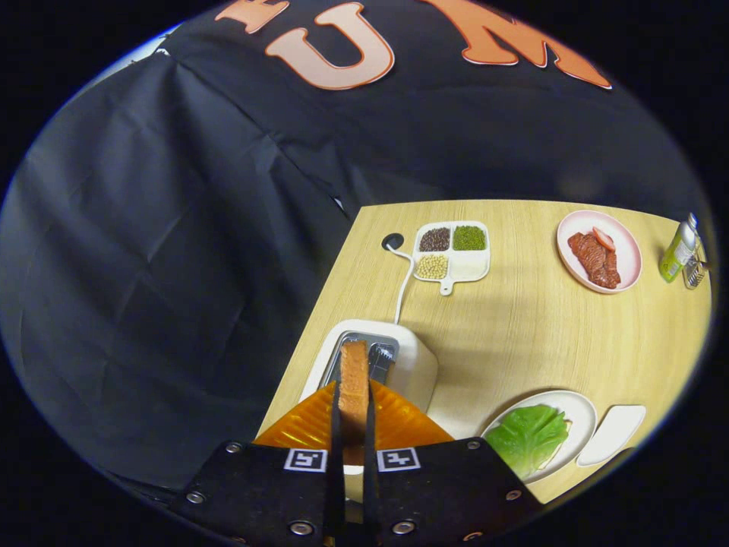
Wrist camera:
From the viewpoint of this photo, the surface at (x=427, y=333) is 41.6 centimeters away.
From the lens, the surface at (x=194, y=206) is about 62.6 centimeters away.
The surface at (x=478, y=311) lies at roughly 40.1 centimeters from the camera.
